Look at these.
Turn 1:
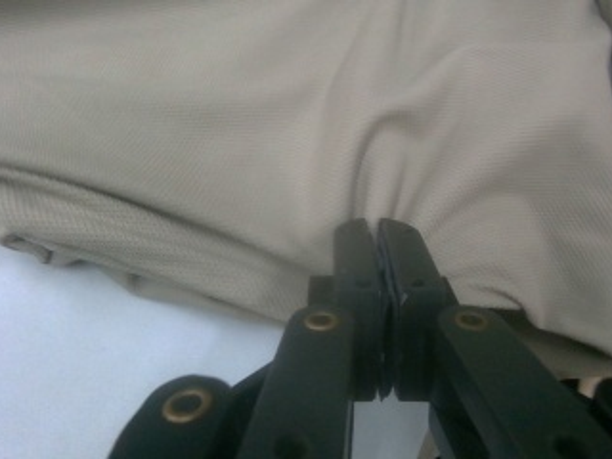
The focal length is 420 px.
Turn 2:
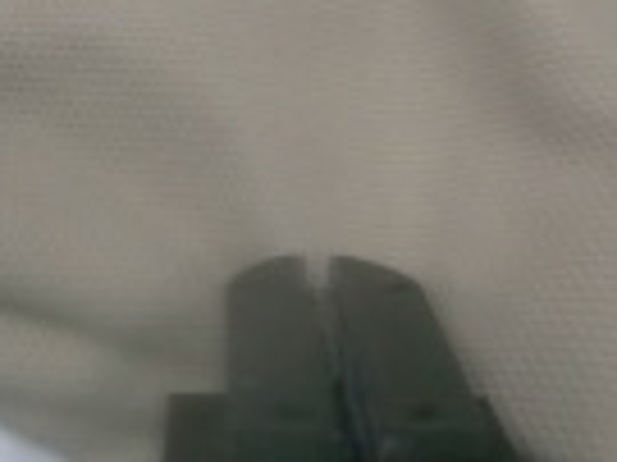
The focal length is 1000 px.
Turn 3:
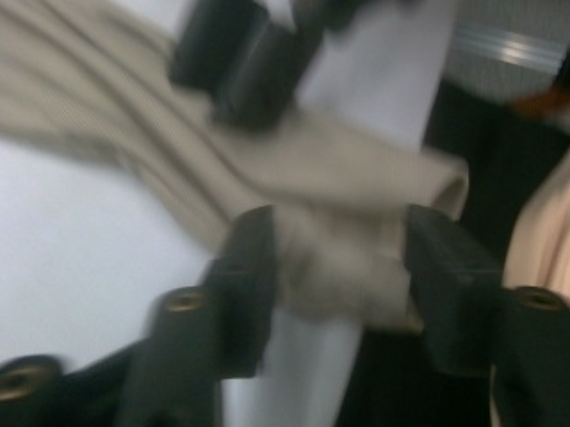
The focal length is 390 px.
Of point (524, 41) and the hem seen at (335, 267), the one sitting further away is point (524, 41).
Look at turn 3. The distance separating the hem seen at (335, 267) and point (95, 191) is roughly 82 mm.
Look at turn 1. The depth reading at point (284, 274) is 105 mm.
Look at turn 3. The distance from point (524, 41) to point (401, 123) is 1368 mm.
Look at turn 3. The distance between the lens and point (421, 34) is 179 mm.
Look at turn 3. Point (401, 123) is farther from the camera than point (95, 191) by 28 mm.
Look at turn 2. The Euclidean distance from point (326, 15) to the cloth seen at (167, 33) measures 23 mm.
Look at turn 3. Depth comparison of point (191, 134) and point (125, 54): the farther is point (125, 54).
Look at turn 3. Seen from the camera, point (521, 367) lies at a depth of 53 mm.
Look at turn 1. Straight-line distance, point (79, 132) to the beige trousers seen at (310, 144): 62 mm.
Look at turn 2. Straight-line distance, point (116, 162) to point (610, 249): 53 mm.
